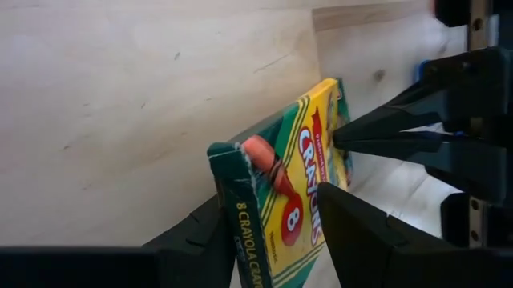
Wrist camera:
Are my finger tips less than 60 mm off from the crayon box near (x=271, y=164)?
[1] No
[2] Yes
2

